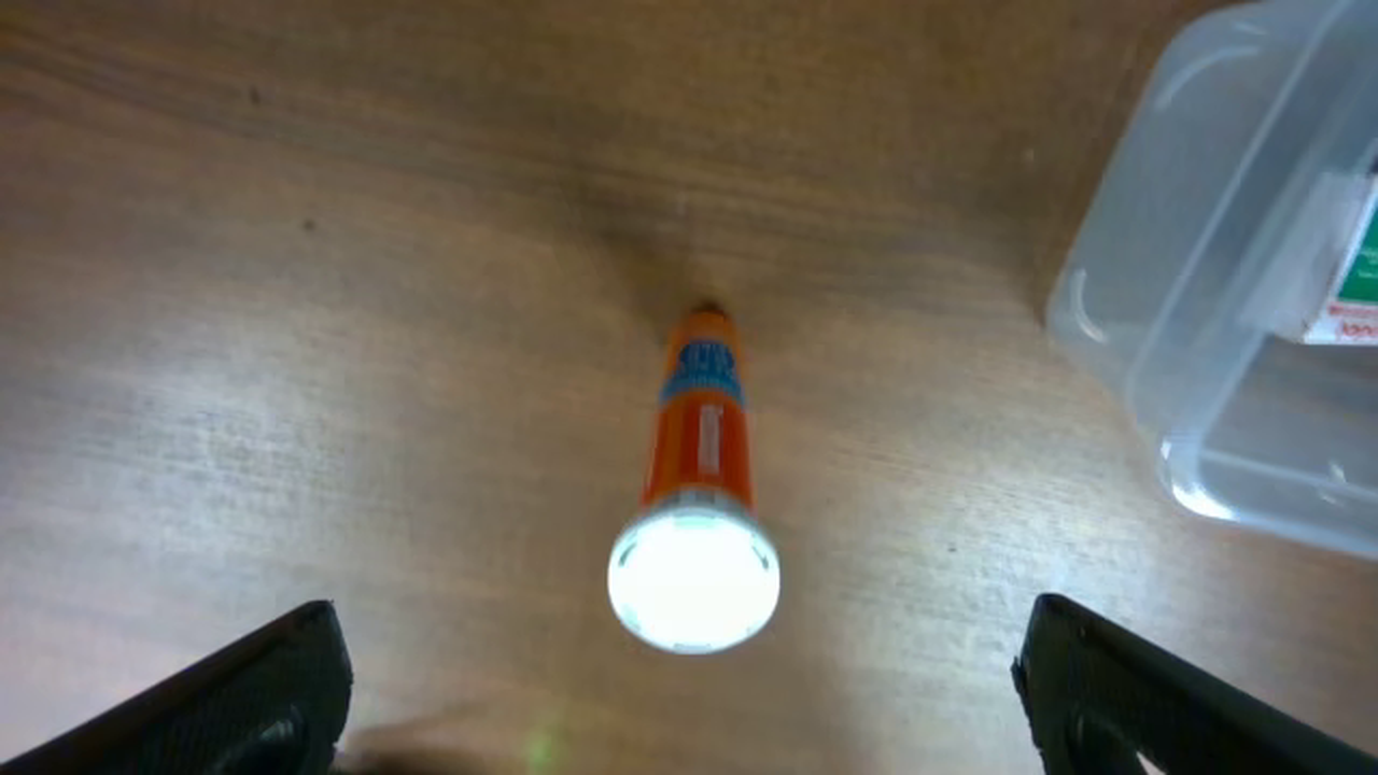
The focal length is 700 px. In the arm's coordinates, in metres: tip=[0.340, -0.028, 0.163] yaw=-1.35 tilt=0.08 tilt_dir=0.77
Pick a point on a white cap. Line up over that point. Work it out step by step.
White cap: pixel (696, 562)
Going straight down, the gripper lands at: (708, 308)
Gap right in the image ≈ 0.000 m
Gap up in the image ≈ -0.016 m
Image right, in the arm's axes = (cos(yaw), sin(yaw)) = (cos(-1.35), sin(-1.35)) = (0.219, -0.976)
Image up, in the arm's axes = (-sin(yaw), cos(yaw)) = (0.976, 0.219)
Move = gap right × image right + gap up × image up = 0.000 × (0.219, -0.976) + (-0.016) × (0.976, 0.219) = (-0.016, -0.004) m
Goal = tip + move = (0.340, -0.028) + (-0.016, -0.004) = (0.324, -0.032) m
Distance to move = √((-0.016)² + (-0.004)²) = 0.016 m
Lined up already (within 0.02 m)? 0.016 < 0.02, so yes
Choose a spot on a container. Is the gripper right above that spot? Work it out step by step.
Container: pixel (1228, 207)
Going straight down, the gripper lands at: (708, 308)
Gap right in the image ≈ 0.127 m
Gap up in the image ≈ 0.045 m
Image right, in the arm's axes = (cos(yaw), sin(yaw)) = (cos(-1.35), sin(-1.35)) = (0.219, -0.976)
Image up, in the arm's axes = (-sin(yaw), cos(yaw)) = (0.976, 0.219)
Move = gap right × image right + gap up × image up = 0.127 × (0.219, -0.976) + 0.045 × (0.976, 0.219) = (0.072, -0.114) m
Goal = tip + move = (0.340, -0.028) + (0.072, -0.114) = (0.412, -0.142) m
Distance to move = √(0.072² + (-0.114)²) = 0.135 m
Lined up (within 0.02 m)? 0.135 ≥ 0.02, so no
